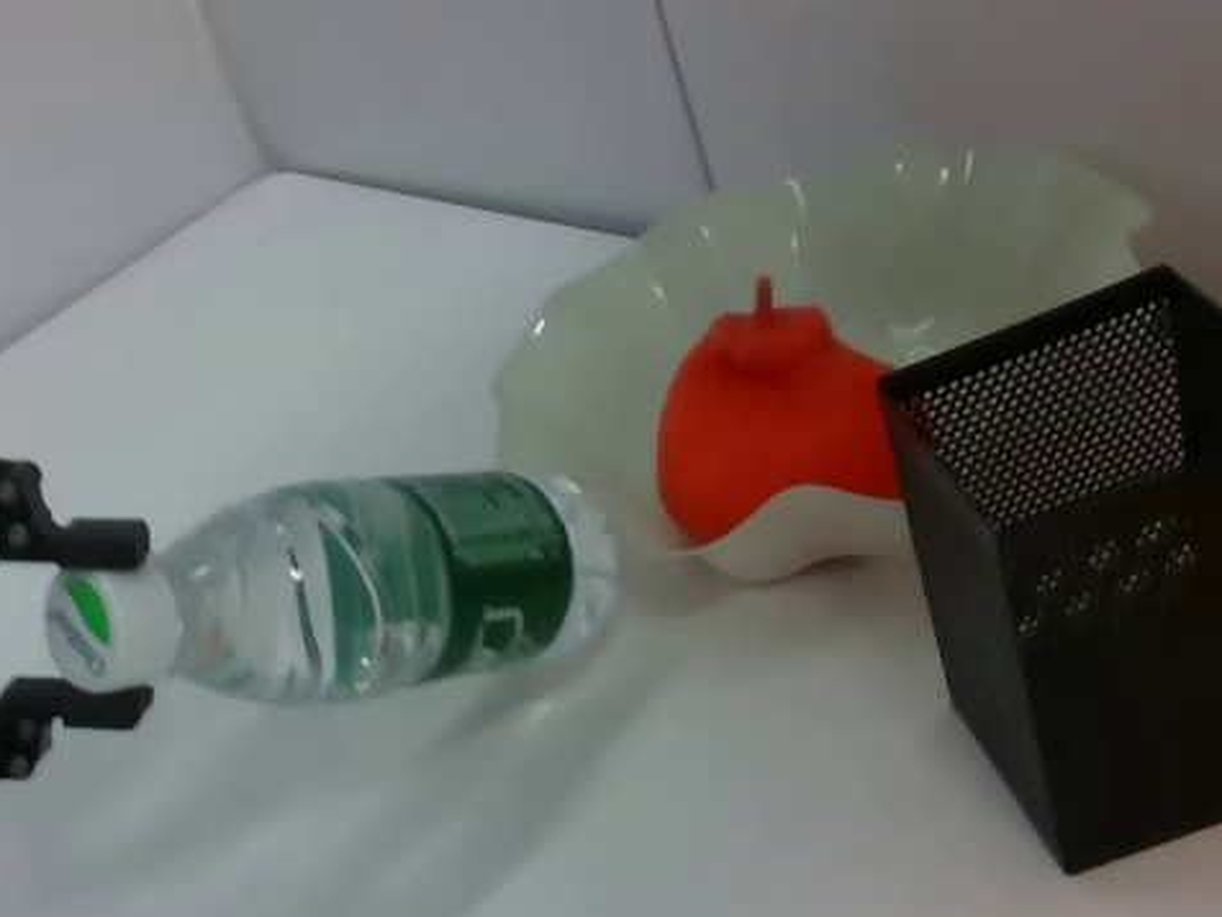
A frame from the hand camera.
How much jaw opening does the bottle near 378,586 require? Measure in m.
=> 0.062 m
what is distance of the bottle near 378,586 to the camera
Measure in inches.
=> 16.6 in
